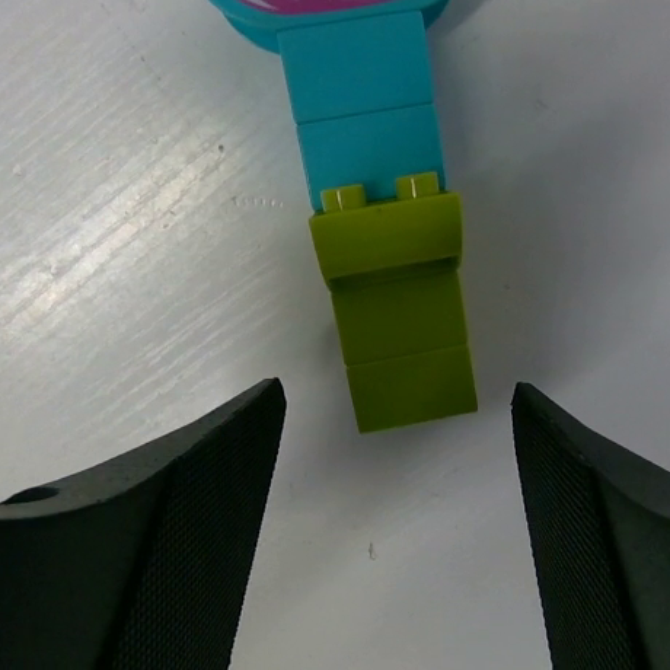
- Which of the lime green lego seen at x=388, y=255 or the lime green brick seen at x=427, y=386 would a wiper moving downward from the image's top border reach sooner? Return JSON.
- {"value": "the lime green lego"}
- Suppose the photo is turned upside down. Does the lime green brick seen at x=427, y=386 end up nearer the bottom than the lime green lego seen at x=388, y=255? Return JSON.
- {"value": "no"}
